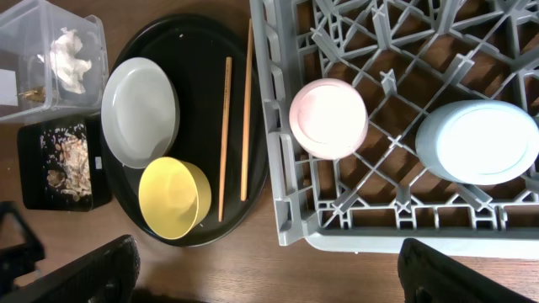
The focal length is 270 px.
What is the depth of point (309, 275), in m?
0.360
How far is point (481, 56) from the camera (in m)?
0.267
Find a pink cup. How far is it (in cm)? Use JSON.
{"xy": [328, 119], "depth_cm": 20.7}
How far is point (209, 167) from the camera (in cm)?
42.3
